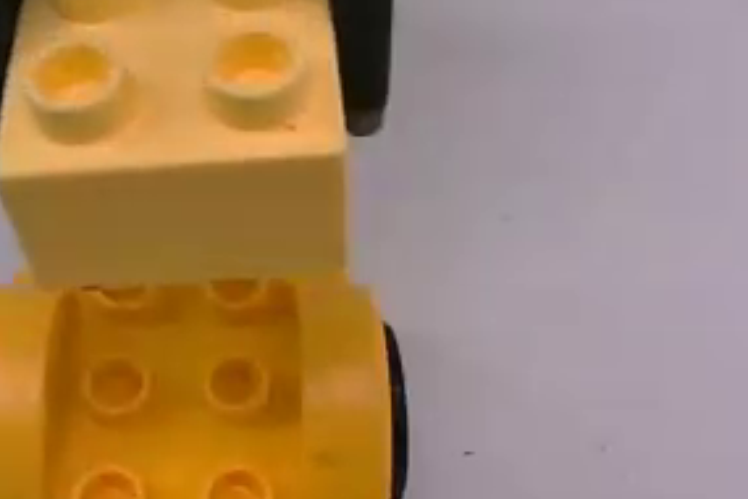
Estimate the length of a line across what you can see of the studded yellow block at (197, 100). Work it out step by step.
Real size ≈ 3.1 cm
Edge pixels: (2, 112), (340, 92)
Apparent size = √((340 - 2)² + (112 - 92)²) = 339 px
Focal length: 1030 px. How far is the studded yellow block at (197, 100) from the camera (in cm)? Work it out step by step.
Depth = focal length × real size / apparent size = 1030 × 3.1 / 339 = 9.4 cm
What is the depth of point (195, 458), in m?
0.128
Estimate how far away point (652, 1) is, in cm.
23.1
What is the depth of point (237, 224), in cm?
9.7
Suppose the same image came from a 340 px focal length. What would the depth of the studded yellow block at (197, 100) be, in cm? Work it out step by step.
Depth = focal length × real size / apparent size = 340 × 3.1 / 339 = 3.1 cm
